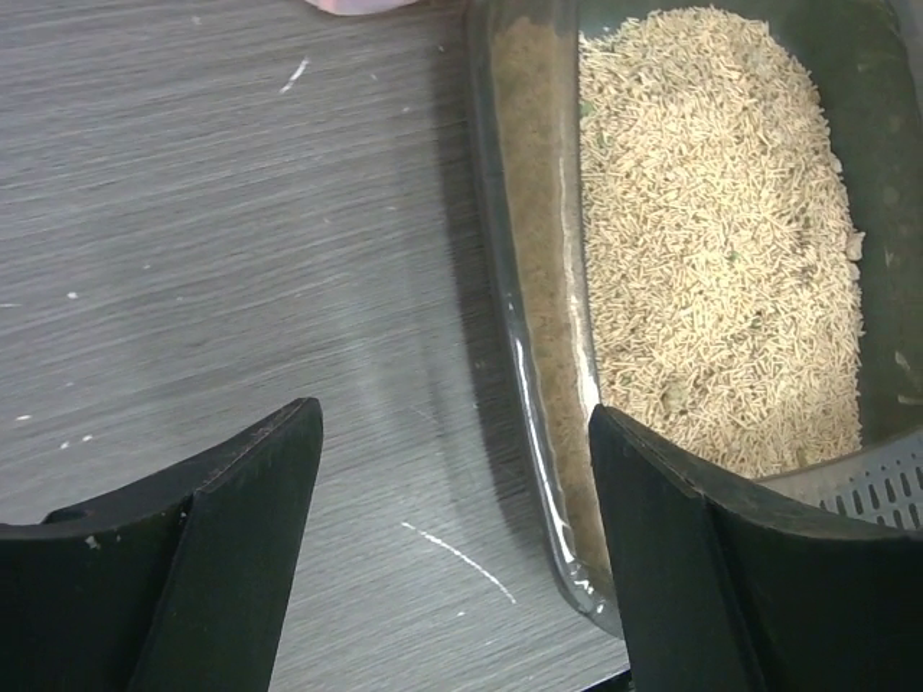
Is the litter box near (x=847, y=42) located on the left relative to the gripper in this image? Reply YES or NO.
NO

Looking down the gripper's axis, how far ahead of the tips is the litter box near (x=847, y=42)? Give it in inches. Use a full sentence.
The litter box near (x=847, y=42) lies ahead of the gripper tips, along the gripper axis, by 10.3 in.

